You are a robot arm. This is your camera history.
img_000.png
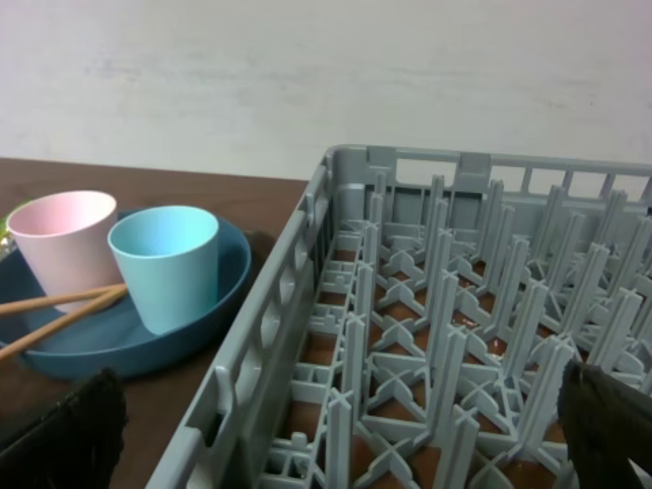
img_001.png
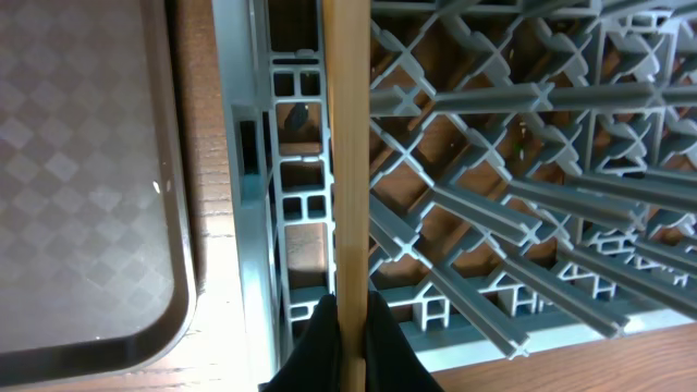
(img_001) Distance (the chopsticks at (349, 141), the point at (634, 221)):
0.146 m.
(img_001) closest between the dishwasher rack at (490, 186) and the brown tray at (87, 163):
The brown tray.
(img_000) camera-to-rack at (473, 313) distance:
0.364 m.
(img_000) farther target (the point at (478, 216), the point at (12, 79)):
The point at (12, 79).
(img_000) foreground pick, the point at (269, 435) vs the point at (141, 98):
The point at (269, 435).
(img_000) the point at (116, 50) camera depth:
0.586 m.
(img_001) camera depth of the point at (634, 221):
0.149 m.
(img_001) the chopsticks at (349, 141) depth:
0.072 m.
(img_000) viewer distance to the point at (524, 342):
0.286 m.
